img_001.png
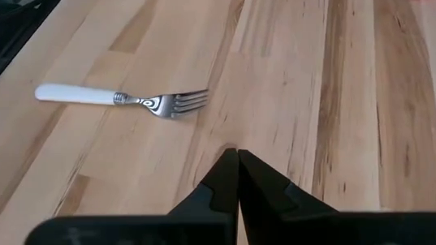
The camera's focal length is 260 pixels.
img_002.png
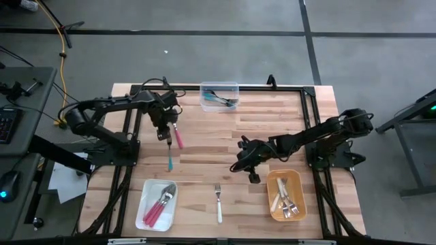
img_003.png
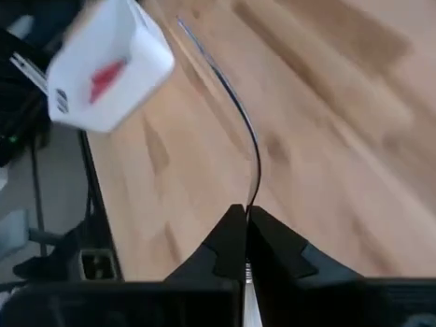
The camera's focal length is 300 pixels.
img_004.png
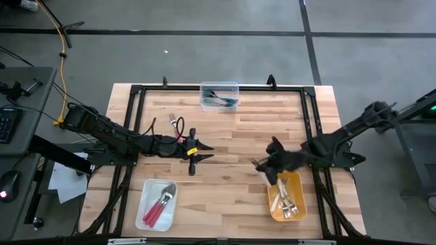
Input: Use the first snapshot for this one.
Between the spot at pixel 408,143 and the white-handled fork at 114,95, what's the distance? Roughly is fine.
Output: 24 cm
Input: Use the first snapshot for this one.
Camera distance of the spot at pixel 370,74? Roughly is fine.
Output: 23 cm
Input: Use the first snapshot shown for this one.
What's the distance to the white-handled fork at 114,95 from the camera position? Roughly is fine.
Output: 23 cm
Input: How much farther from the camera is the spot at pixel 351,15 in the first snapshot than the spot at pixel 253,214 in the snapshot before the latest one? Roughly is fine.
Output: 17 cm
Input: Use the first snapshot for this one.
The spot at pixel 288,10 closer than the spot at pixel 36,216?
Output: no
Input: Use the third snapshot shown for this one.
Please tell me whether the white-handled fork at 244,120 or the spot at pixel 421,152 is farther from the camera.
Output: the white-handled fork at 244,120
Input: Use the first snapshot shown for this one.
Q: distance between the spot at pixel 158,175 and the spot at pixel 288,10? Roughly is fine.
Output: 21 cm
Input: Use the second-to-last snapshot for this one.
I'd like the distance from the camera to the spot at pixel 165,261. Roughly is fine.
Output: 35 cm
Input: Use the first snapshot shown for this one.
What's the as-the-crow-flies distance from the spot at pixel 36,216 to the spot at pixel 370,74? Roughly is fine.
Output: 29 cm
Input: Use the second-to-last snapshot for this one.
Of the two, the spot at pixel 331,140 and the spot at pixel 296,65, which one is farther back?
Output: the spot at pixel 296,65
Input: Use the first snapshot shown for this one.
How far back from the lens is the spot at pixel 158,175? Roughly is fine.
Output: 20 cm
